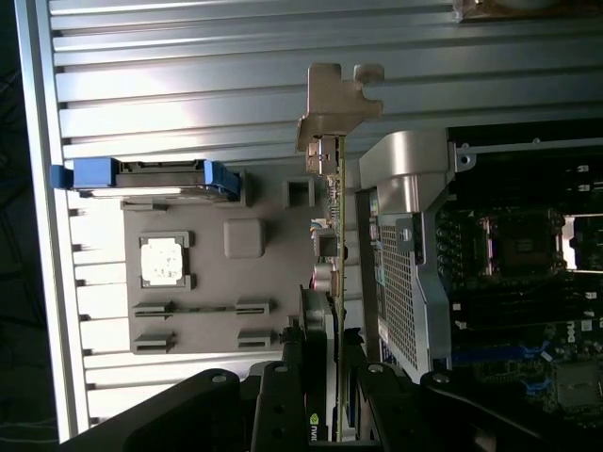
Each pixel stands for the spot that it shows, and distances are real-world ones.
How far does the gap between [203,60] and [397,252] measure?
11.84 inches

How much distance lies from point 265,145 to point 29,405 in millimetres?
1440

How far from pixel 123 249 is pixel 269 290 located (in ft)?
0.562

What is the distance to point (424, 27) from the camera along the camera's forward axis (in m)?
0.417

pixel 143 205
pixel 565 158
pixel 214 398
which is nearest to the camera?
pixel 214 398

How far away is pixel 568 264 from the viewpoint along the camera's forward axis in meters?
0.395

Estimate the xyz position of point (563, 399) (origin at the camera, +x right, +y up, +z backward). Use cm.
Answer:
(29.1, -18.7, -40.6)

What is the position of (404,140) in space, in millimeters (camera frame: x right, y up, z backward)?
(71, 61, -251)

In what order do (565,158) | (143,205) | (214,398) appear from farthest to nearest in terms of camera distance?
(565,158), (143,205), (214,398)

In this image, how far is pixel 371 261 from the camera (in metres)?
0.402

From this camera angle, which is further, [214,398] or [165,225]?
[165,225]

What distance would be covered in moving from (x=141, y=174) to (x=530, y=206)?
39.0 cm

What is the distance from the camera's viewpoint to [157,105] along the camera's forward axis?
1.361 ft

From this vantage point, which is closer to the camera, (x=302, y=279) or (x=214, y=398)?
(x=214, y=398)

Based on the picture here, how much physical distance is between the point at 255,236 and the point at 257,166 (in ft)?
0.523

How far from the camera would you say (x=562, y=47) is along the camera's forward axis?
1.380 feet

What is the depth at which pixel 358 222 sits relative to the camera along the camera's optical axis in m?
0.403

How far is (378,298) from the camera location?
397mm

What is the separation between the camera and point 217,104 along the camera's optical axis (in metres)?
0.415

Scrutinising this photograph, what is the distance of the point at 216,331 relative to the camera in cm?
41.4

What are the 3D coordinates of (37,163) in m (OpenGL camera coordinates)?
(-0.297, 0.076, -0.414)

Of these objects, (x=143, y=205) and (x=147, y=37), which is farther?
(x=147, y=37)

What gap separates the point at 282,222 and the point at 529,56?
34.0 centimetres
